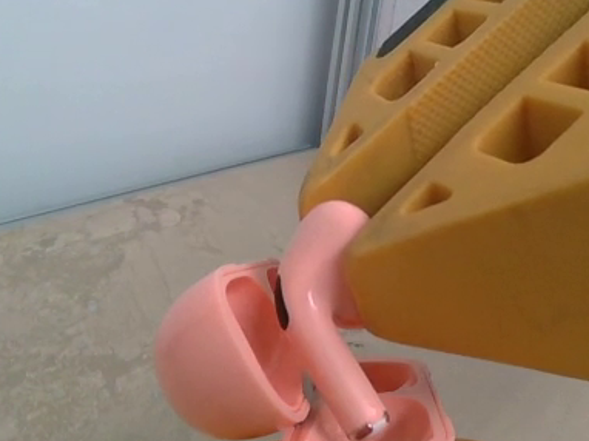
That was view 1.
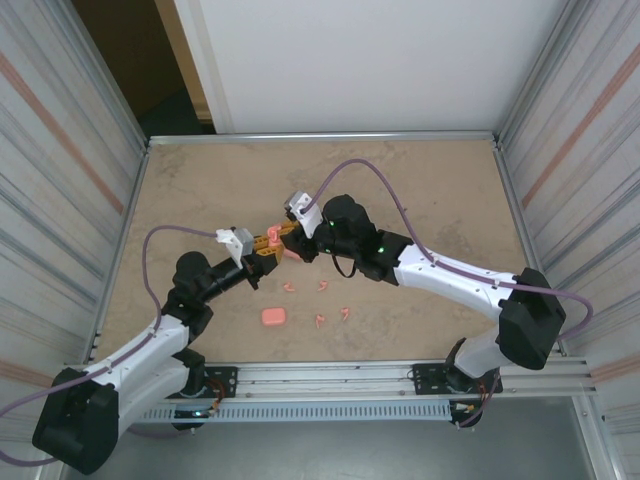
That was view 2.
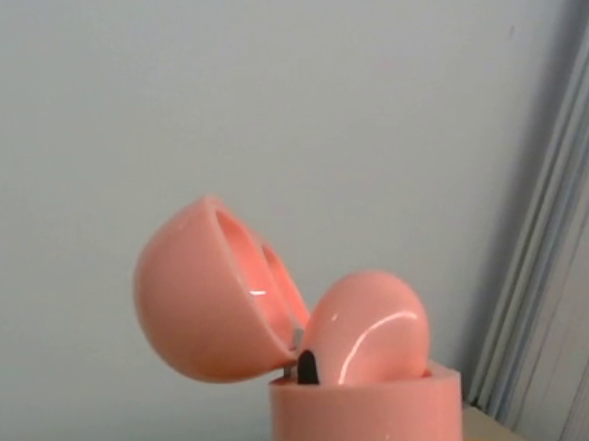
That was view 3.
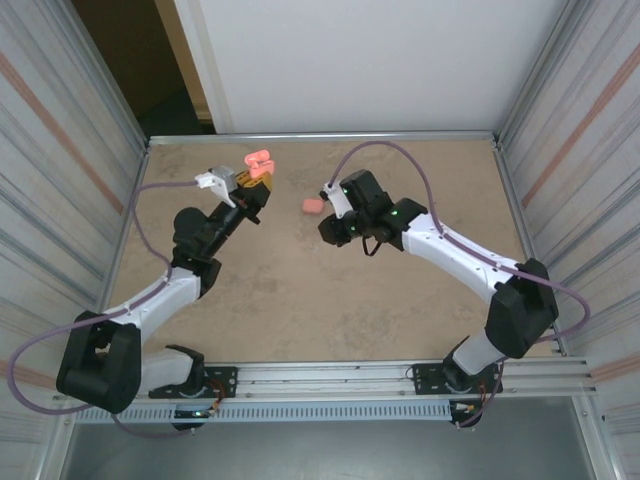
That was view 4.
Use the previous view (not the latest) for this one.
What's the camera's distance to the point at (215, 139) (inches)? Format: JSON {"estimate_in": 24.0}
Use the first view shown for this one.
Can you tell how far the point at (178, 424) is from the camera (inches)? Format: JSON {"estimate_in": 15.1}
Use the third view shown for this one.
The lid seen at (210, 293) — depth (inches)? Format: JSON {"estimate_in": 2.9}
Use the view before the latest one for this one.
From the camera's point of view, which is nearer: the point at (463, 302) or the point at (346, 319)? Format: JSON {"estimate": "point at (346, 319)"}
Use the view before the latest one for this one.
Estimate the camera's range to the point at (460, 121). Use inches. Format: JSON {"estimate_in": 31.3}
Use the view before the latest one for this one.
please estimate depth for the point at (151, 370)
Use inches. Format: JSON {"estimate_in": 25.5}
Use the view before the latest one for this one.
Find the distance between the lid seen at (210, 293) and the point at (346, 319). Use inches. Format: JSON {"estimate_in": 0.7}
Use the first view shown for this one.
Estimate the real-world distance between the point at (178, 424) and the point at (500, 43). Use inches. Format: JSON {"estimate_in": 13.5}
